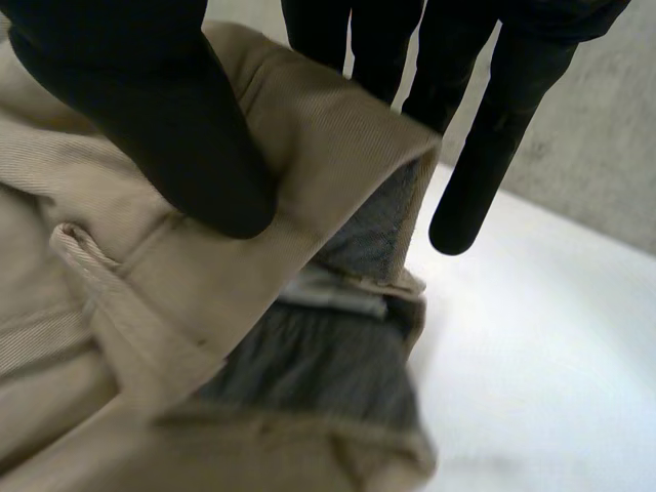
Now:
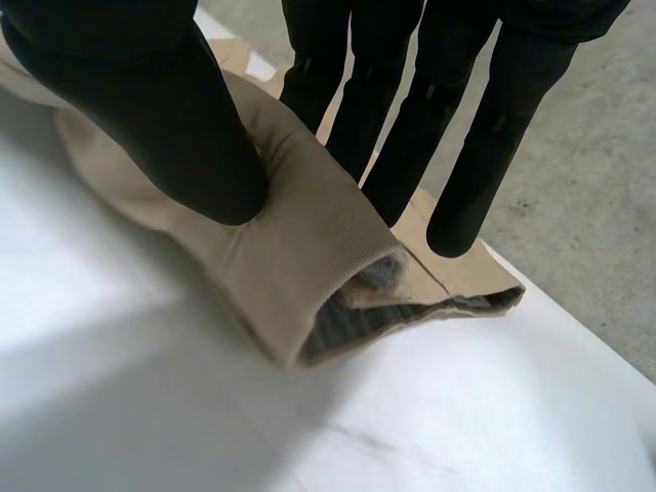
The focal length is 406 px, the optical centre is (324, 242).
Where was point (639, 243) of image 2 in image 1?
out of view
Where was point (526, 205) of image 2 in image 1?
[541, 145]
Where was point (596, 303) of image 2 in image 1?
[638, 223]
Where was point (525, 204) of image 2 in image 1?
[540, 145]
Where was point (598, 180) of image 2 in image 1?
[610, 101]
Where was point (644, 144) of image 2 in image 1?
[650, 50]
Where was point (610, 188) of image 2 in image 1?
[625, 105]
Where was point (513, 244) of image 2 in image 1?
[538, 187]
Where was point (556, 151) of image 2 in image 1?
[558, 84]
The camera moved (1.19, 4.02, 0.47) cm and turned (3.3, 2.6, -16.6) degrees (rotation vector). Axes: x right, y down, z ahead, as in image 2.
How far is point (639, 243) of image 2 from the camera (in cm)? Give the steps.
In image 1: out of view, so can't triangulate
Depth ≈ 51.9 cm
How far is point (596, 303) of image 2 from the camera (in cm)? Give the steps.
In image 1: (638, 223)
Lens distortion: small
Corrected for the turn = (638, 223) rotated by (-3.3, -2.6, 16.6) degrees = (601, 332)
Disparity in y = 332 − 303 = 29 px
Pixels from centre = 332 − 242 = 90 px
Depth = (focal length × move down − pixels from centre × move ahead) / disparity = (406 × 4.02 − 90 × 0.47) / 29 = (1632.12 − 42.3) / 29 = 1589.82 / 29 = 54.8 cm
